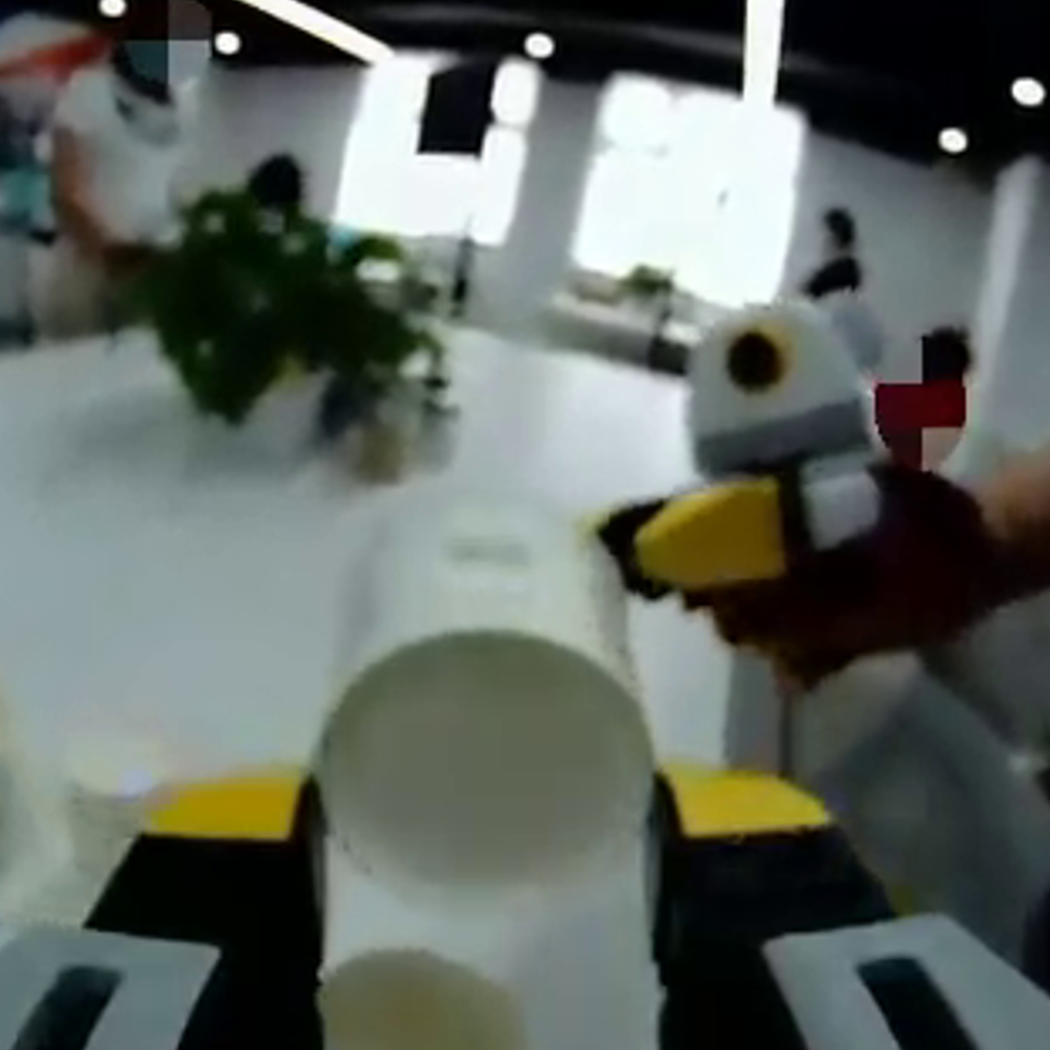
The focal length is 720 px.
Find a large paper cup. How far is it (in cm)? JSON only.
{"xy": [486, 758], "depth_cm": 10.3}
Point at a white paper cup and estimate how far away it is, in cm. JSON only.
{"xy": [418, 1034], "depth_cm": 17.4}
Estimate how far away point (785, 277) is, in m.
4.821
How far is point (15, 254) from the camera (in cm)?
229.7
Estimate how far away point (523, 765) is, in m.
0.102
